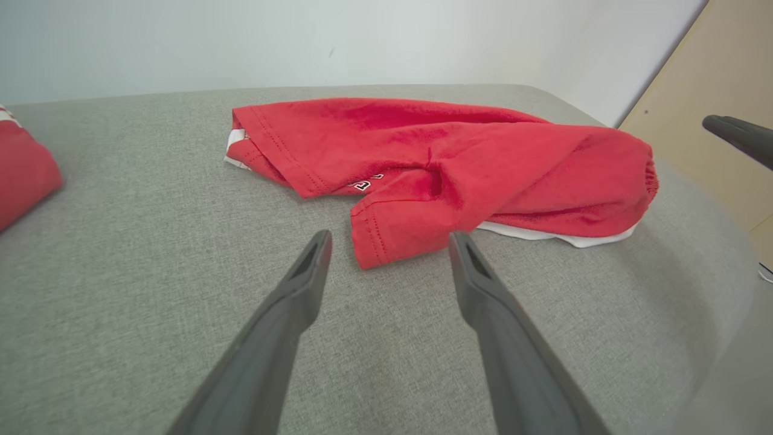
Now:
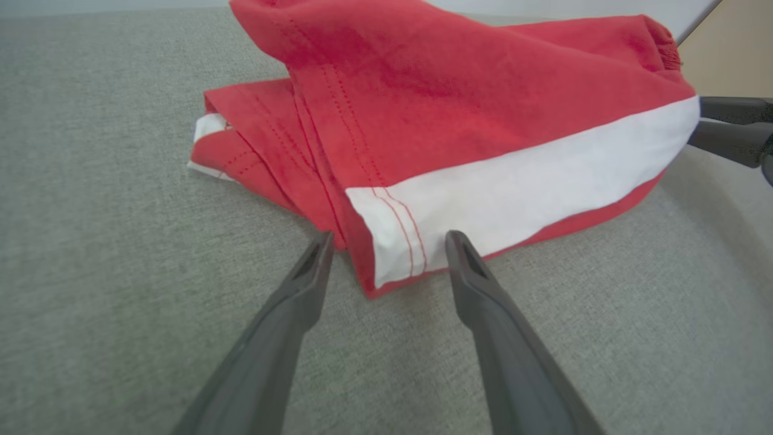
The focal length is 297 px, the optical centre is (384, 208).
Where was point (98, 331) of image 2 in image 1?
[171, 224]
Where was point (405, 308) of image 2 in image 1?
[329, 226]
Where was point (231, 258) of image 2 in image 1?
[238, 200]
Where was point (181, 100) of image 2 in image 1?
[218, 134]
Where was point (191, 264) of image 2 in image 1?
[218, 201]
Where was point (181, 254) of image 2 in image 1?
[213, 197]
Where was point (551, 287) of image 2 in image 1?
hidden
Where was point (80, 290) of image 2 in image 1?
[163, 208]
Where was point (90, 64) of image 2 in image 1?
[168, 117]
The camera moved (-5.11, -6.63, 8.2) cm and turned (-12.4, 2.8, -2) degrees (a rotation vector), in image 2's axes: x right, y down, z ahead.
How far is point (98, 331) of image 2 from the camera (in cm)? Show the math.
Match in image 1: (171, 224)
Lens distortion: too large to triangulate
Depth by eye ≈ 8.0 cm
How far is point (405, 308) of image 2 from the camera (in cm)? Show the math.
Match in image 1: (329, 226)
Lens distortion: small
Corrected for the turn = (329, 226) rotated by (12.4, -2.8, 2) degrees = (314, 159)
Parallax in y = 159 - 308 = -149 px
Pixels from centre = 159 - 208 = -49 px
Depth = (focal length · move down - pixels from centre · move ahead) / parallax = (297 · (-6.63) - (-49) · 8.2) / (-149) = (-1969.11 - (-401.8)) / (-149) = -1567.31 / (-149) = 10.5 cm
